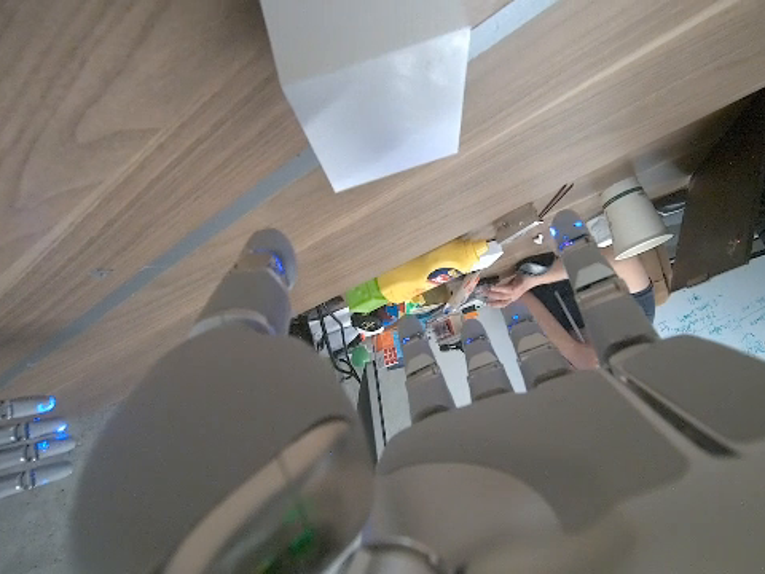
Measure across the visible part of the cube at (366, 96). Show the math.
True span ≈ 6.9 cm
Endpoints: (286, 96), (464, 96)
Span in pixels = 464 − 286 = 178 px
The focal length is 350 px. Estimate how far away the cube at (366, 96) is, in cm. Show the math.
Depth = focal length × true span / span in pixels = 350 × 6.9 / 178 = 13.6 cm
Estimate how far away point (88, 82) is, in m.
0.160
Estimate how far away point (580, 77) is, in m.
0.261
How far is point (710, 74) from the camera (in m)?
0.309
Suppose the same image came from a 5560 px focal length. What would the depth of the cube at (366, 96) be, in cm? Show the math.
Depth = focal length × true span / span in pixels = 5560 × 6.9 / 178 = 215.5 cm
